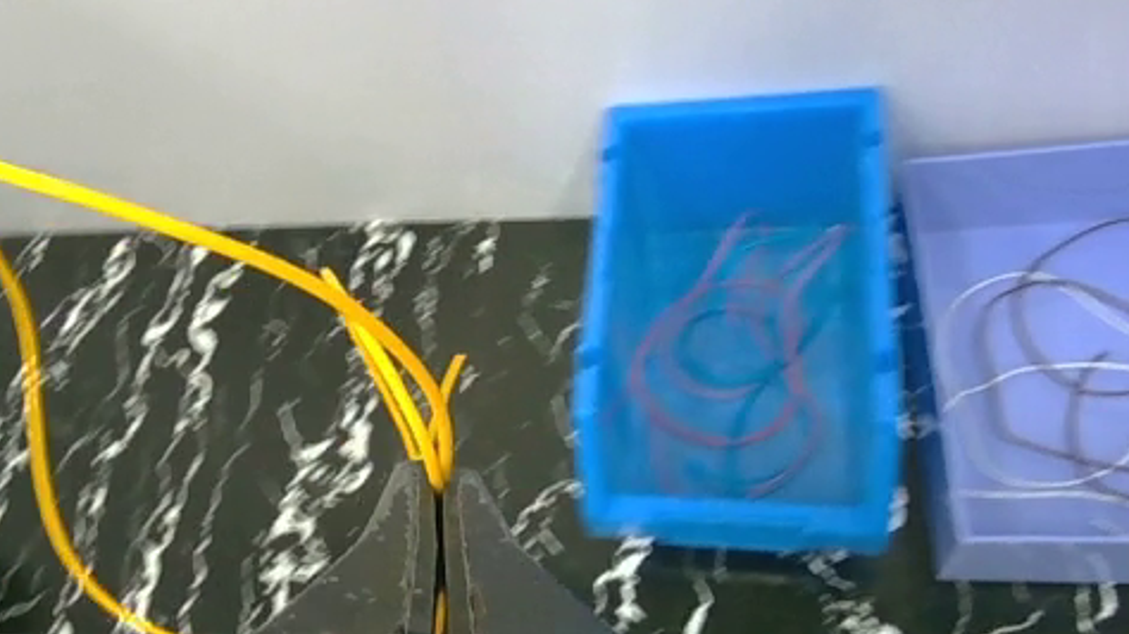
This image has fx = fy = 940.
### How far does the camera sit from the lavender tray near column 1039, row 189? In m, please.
The depth is 0.532 m.

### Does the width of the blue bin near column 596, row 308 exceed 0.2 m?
no

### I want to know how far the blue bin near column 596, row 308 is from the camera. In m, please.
The blue bin near column 596, row 308 sits about 0.491 m away.

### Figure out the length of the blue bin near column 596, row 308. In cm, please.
Looks like 25.2 cm.

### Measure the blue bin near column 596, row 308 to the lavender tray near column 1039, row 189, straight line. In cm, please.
About 27.5 cm apart.

